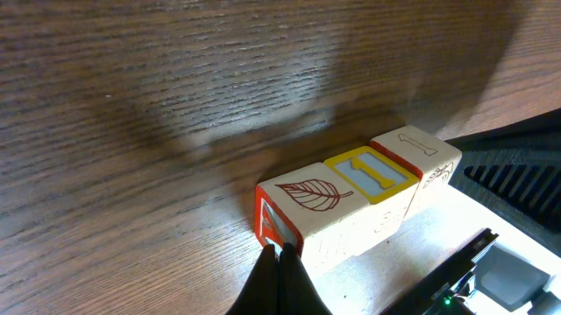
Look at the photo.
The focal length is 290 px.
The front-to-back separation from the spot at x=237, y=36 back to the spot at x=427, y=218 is 180 millimeters.
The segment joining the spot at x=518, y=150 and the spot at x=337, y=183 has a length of 90 millimeters.
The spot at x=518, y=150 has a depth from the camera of 127 millimeters.
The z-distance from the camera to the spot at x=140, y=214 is 85 millimeters.
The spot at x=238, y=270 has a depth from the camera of 131 millimeters.
